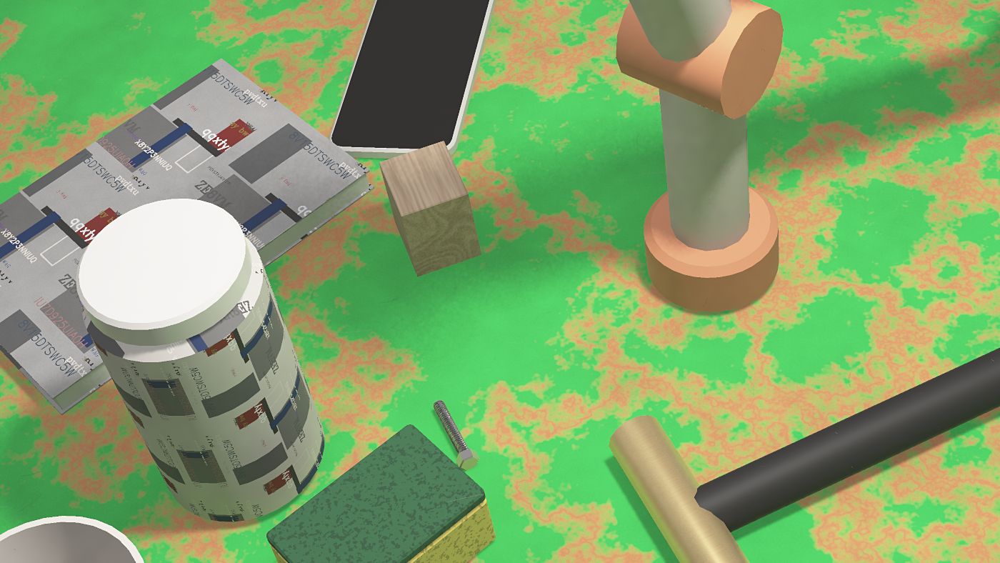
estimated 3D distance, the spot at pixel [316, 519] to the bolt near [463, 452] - 87mm
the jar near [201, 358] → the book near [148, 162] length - 281mm
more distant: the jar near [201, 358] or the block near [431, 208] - the block
